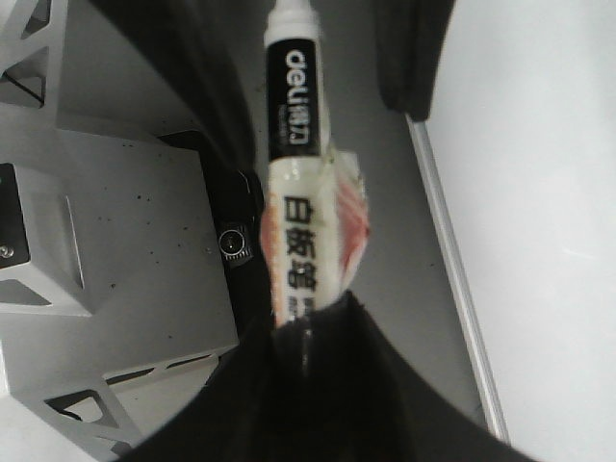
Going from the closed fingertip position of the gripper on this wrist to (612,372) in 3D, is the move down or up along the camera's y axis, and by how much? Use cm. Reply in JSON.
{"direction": "down", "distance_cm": 6.6}

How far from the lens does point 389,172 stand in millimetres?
1099

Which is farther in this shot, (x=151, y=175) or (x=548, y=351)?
(x=151, y=175)

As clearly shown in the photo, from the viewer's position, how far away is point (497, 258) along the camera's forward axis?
1.225ft

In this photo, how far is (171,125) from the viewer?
1107mm

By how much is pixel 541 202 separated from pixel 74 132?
52.7 cm

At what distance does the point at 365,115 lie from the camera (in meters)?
1.115

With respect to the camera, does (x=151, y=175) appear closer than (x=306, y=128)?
No

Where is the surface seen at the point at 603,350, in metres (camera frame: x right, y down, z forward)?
(0.195, 0.085, 0.312)

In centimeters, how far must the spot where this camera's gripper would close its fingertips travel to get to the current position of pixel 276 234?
3.0

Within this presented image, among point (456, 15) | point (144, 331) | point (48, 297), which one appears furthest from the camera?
point (144, 331)

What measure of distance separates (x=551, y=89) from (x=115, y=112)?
1015 millimetres

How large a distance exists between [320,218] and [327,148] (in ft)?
0.058

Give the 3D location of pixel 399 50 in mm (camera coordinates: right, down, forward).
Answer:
(22, -39, 111)

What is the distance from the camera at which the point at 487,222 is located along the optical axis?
37.6 centimetres

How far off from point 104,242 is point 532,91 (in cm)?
49.3

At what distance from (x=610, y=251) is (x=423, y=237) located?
782 mm

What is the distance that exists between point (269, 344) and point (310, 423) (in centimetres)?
2.0

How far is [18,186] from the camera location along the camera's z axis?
0.360 m

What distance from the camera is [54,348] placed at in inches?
18.82

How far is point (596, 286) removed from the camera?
0.311 metres

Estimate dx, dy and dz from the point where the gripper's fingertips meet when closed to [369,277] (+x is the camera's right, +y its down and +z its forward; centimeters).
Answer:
(14.3, 9.9, 96.0)

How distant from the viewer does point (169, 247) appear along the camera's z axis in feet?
2.376

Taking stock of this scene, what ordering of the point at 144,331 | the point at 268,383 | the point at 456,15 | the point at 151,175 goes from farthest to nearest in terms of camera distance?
the point at 151,175 → the point at 144,331 → the point at 456,15 → the point at 268,383

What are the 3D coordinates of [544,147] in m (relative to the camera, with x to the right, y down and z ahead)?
(0.165, -0.050, 0.329)

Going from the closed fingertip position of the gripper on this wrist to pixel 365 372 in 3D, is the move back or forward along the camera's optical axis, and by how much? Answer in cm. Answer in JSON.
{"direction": "back", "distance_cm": 3.2}

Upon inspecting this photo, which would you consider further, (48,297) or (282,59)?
(48,297)
